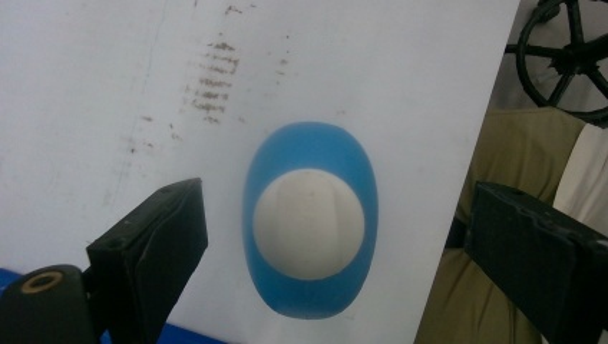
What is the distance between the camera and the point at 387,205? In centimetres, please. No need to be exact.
The camera is 28 centimetres from the point at 387,205.
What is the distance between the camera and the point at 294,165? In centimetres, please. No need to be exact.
The camera is 9 centimetres from the point at 294,165.
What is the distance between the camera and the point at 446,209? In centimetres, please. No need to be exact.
The camera is 28 centimetres from the point at 446,209.
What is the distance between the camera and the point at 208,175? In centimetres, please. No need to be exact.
The camera is 28 centimetres from the point at 208,175.
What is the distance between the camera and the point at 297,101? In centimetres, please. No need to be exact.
The camera is 28 centimetres from the point at 297,101.
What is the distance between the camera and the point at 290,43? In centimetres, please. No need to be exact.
The camera is 28 centimetres from the point at 290,43.
